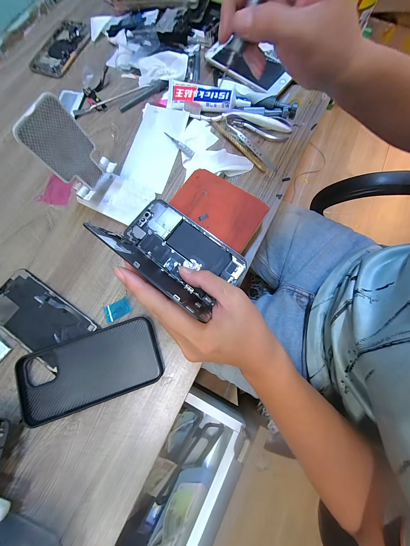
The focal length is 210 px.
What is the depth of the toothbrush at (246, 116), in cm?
34.5
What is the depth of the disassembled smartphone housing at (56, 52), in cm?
40.5
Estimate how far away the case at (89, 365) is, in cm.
25.4
